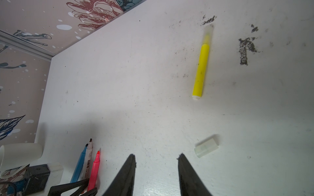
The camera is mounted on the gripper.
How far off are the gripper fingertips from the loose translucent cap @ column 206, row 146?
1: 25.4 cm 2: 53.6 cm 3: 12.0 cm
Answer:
3
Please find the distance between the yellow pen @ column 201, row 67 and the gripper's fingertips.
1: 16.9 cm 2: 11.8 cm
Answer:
1
